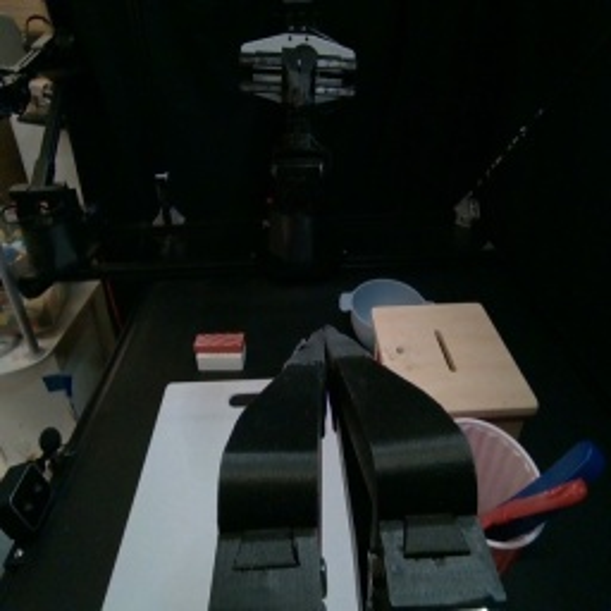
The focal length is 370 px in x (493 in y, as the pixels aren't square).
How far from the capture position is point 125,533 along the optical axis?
391 millimetres

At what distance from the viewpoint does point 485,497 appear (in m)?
0.374

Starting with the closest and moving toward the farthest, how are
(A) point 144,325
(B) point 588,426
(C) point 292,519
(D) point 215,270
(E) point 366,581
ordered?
1. (C) point 292,519
2. (E) point 366,581
3. (B) point 588,426
4. (A) point 144,325
5. (D) point 215,270

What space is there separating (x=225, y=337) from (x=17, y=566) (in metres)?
0.305

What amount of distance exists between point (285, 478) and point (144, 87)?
852 millimetres

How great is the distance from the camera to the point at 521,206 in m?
0.723

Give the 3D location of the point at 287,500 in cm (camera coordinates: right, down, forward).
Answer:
(-0.4, 2.7, 7.0)

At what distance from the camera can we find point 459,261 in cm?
77.8

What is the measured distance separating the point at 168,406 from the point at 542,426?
1.657 feet

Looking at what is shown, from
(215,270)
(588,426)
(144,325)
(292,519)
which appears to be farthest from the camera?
(215,270)

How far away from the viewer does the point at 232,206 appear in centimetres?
87.1

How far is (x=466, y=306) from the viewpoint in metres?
0.479

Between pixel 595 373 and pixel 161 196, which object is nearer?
pixel 595 373

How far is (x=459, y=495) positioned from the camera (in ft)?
0.234

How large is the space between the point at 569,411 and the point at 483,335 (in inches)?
7.19

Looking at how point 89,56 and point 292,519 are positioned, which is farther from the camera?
point 89,56

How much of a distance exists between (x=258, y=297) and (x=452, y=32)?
0.564 meters

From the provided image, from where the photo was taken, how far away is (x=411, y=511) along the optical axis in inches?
2.81

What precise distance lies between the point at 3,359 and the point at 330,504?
30.05 inches

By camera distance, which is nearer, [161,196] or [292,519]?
[292,519]

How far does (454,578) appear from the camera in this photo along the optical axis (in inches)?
2.55

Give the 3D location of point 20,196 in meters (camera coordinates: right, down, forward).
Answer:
(-0.492, -0.140, 0.632)

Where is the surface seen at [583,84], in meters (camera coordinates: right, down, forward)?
(0.417, -0.251, 0.559)
